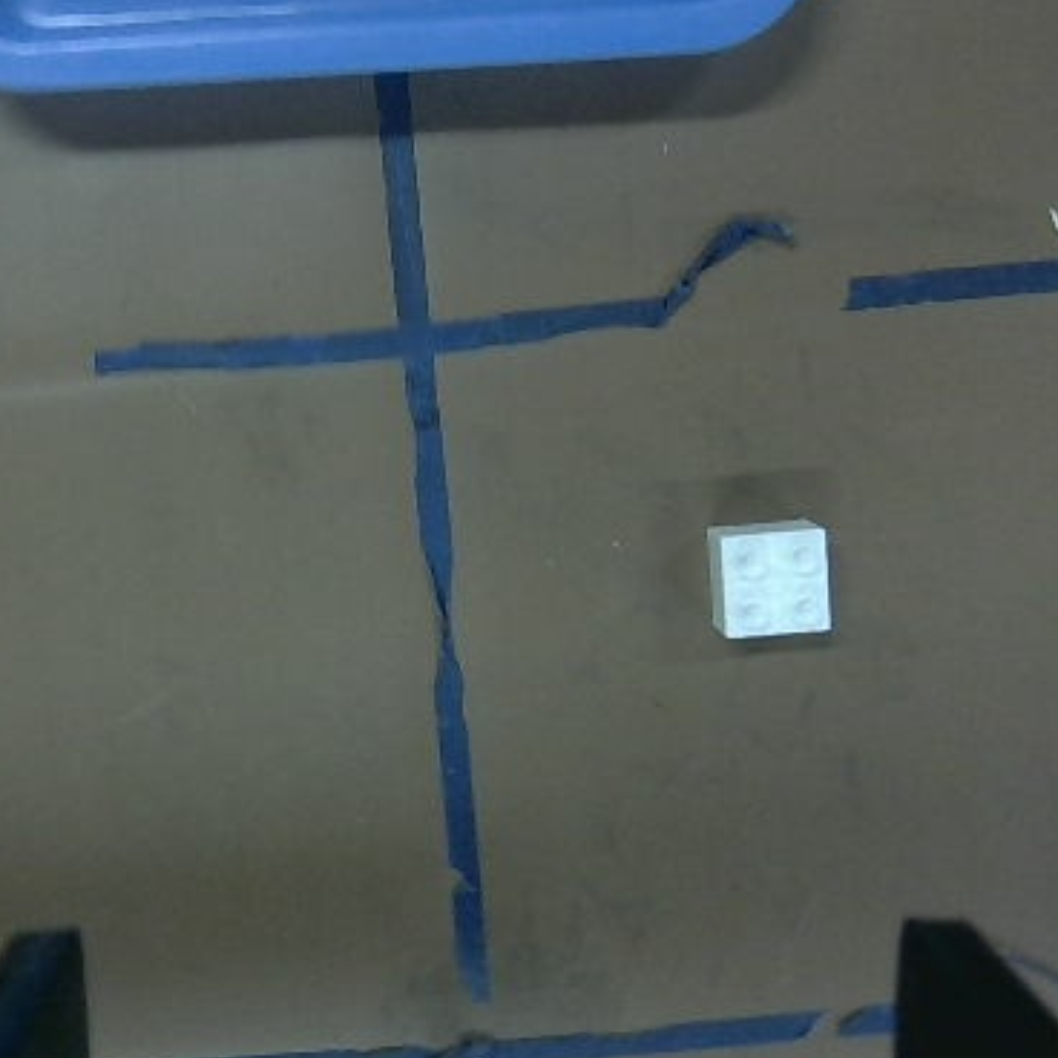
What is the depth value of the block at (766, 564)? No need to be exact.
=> Looking through the camera, the block at (766, 564) is about 41 cm away.
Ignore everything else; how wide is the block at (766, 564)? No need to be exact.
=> Width-wise, the block at (766, 564) comes in at 3 cm.
